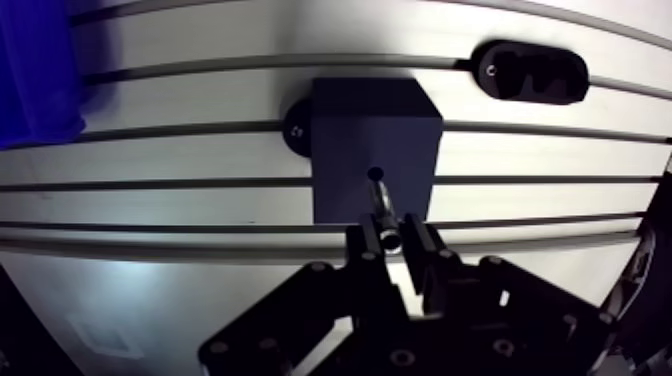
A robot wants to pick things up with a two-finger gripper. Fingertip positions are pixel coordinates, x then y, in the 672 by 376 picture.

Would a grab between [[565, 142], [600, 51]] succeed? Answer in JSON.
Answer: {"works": false, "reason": "slips"}

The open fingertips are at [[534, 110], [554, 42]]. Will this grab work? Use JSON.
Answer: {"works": true}

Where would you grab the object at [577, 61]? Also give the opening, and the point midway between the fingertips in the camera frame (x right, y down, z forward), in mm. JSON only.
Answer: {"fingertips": [[528, 113], [541, 41]], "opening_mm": 59, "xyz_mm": [161, -86, 248]}

